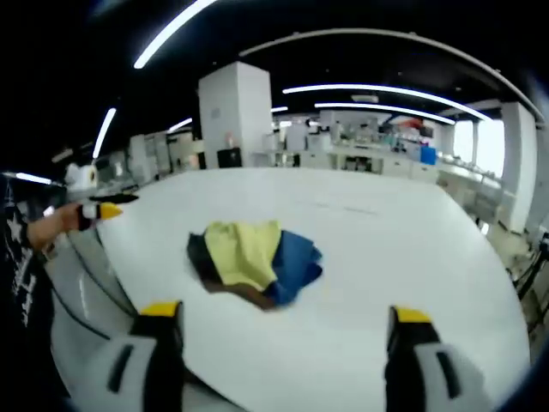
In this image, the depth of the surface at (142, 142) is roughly 12.7 ft.
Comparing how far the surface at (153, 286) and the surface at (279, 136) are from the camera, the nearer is the surface at (153, 286).
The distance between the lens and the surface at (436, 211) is 1.7 ft.
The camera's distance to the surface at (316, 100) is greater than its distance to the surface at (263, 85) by 8.6 ft.
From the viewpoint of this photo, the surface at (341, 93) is 15.5 ft away.
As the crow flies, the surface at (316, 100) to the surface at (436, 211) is 21.5 ft.
